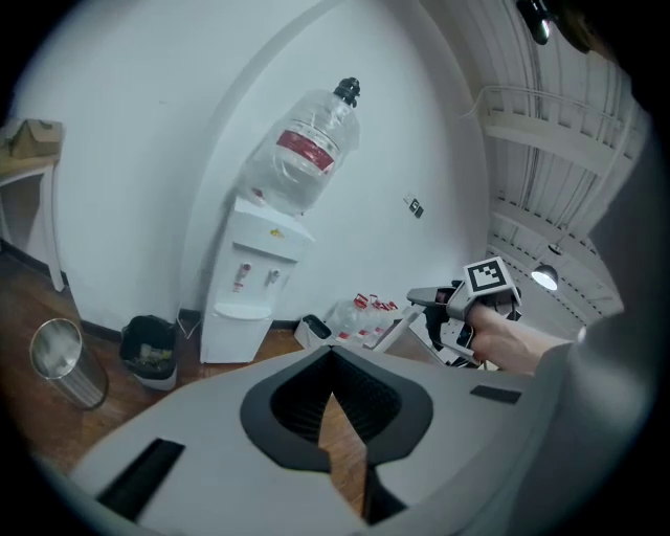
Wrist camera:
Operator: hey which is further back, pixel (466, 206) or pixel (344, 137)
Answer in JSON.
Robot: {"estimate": "pixel (466, 206)"}
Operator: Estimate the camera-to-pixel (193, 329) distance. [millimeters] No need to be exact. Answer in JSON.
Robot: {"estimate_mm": 723}
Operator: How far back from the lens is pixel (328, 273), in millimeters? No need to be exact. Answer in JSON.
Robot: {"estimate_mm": 1105}
